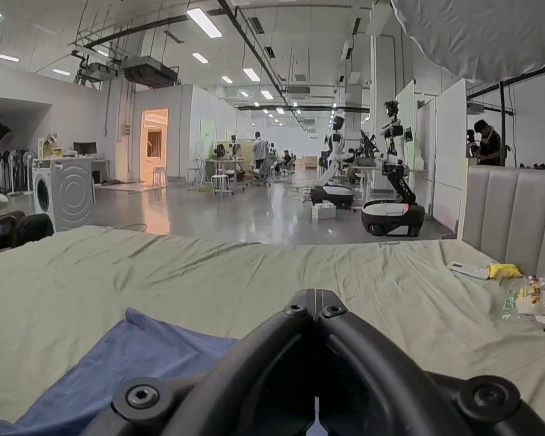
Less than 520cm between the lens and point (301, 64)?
no

